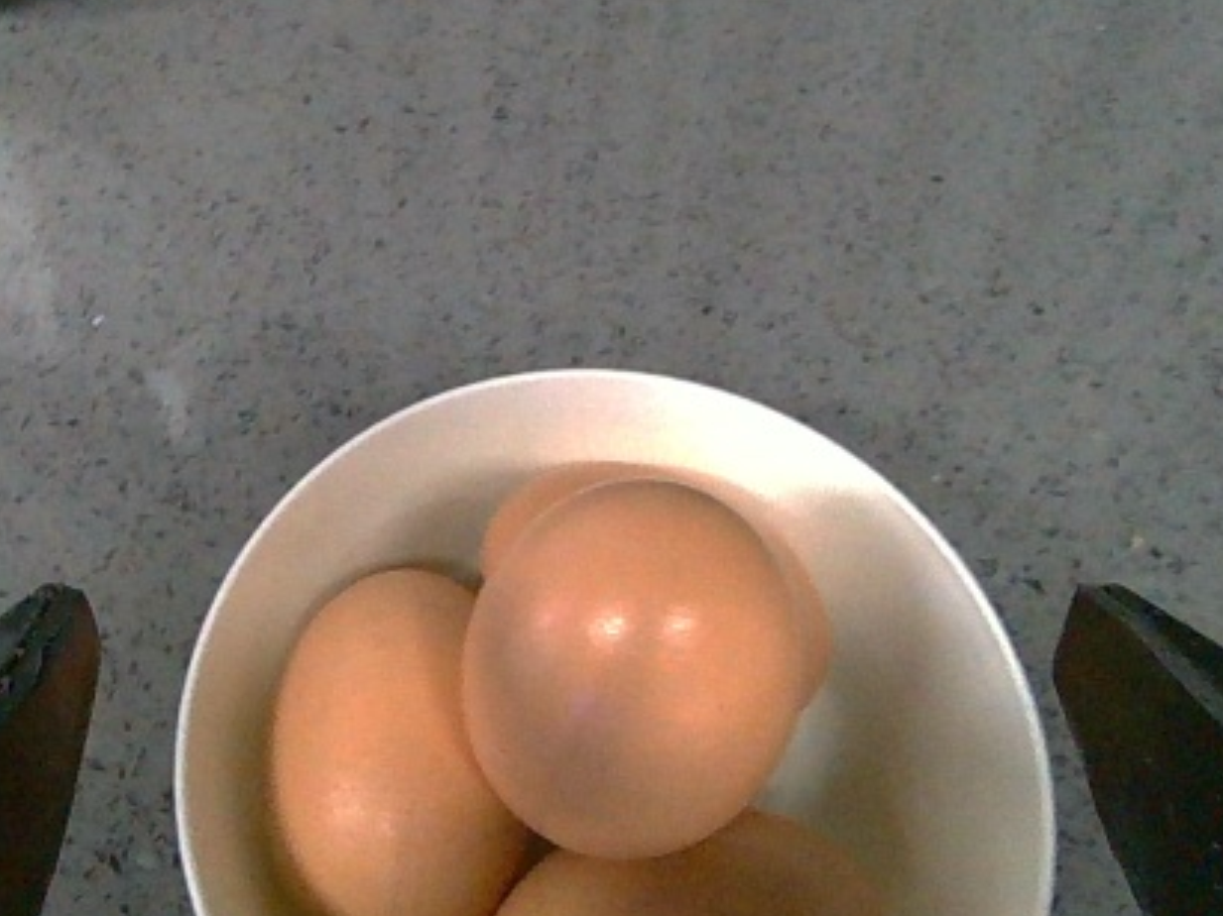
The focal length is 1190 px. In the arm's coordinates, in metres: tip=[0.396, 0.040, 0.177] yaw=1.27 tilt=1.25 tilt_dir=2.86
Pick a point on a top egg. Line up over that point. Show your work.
Top egg: at (641, 667)
Where the gripper would land: (541, 847)
Offset right in the image ≈ 0.011 m
Offset up in the image ≈ 0.012 m
Image right, in the arm's axes = (cos(yaw), sin(yaw)) = (cos(1.27), sin(1.27)) = (0.296, 0.955)
Image up, in the arm's axes = (-sin(yaw), cos(yaw)) = (-0.955, 0.296)
Move = offset right × image right + offset up × image up = 0.011 × (0.296, 0.955) + 0.012 × (-0.955, 0.296) = (-0.008, 0.014) m
Goal = tip + move = (0.396, 0.040) + (-0.008, 0.014) = (0.388, 0.054) m
Distance to move = √((-0.008)² + 0.014²) = 0.016 m
Lined up to begin with (within 0.02 m)? 0.016 < 0.02, so yes
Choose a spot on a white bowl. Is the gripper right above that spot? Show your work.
White bowl: at (974, 739)
Where the gripper would land: (541, 847)
Offset right in the image ≈ 0.061 m
Offset up in the image ≈ 0.019 m
Image right, in the arm's axes = (cos(yaw), sin(yaw)) = (cos(1.27), sin(1.27)) = (0.296, 0.955)
Image up, in the arm's axes = (-sin(yaw), cos(yaw)) = (-0.955, 0.296)
Move = offset right × image right + offset up × image up = 0.061 × (0.296, 0.955) + 0.019 × (-0.955, 0.296) = (0.000, 0.064) m
Goal = tip + move = (0.396, 0.040) + (0.000, 0.064) = (0.396, 0.104) m
Distance to move = √(0.000² + 0.064²) = 0.064 m
Lined up (within 0.02 m)? 0.064 ≥ 0.02, so no
